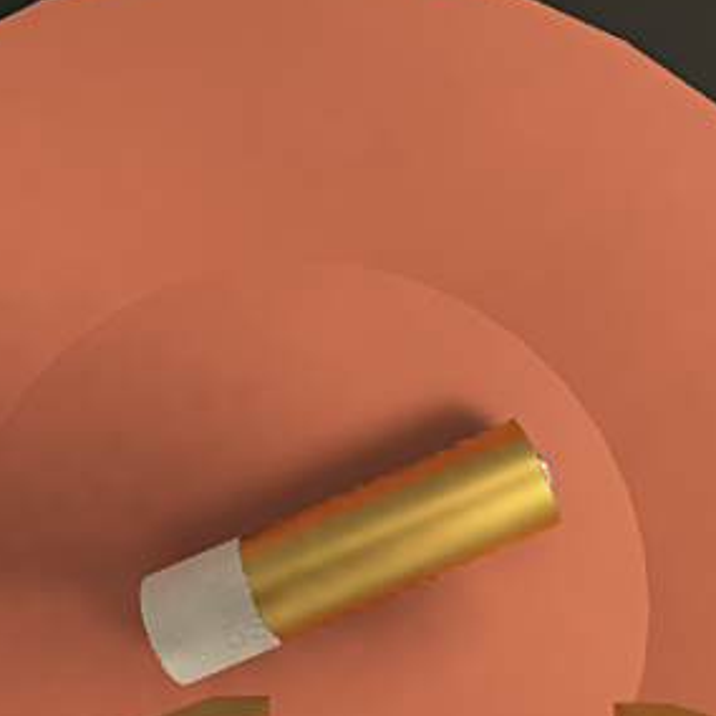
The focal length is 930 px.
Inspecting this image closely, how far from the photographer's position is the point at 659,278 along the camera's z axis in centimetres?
14.8

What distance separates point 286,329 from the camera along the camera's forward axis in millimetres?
158

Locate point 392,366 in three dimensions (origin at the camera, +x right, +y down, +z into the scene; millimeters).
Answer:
(6, 2, 157)

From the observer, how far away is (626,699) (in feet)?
0.510

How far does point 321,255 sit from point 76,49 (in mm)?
49

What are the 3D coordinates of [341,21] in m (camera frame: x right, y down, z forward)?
(-0.002, -0.052, 0.145)

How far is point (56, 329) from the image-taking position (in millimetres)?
158

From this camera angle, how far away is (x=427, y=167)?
150 millimetres

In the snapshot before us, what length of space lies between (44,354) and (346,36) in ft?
0.236

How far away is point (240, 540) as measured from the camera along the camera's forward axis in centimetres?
14.6

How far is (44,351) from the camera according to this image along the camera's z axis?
0.158m

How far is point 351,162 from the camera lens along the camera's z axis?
0.151 m
